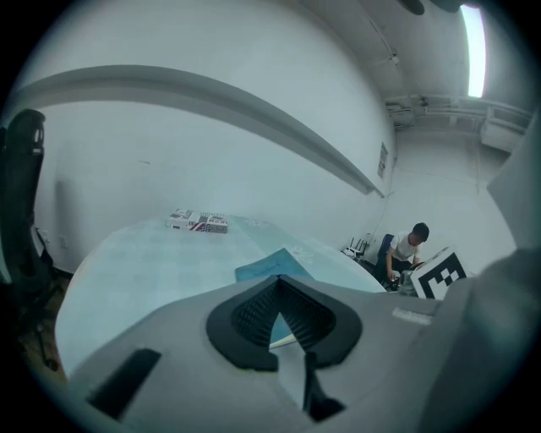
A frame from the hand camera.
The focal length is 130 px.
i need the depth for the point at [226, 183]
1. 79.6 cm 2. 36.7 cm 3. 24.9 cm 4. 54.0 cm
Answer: 1.
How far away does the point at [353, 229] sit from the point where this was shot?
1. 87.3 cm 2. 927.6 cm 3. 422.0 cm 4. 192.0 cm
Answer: 4.
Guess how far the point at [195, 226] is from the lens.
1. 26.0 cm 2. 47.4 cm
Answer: 2.
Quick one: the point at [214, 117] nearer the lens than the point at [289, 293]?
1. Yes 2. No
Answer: 2.
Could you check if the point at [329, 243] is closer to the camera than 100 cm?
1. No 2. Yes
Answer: 1.
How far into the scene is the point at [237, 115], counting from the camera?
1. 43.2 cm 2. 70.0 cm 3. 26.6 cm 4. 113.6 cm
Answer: 2.
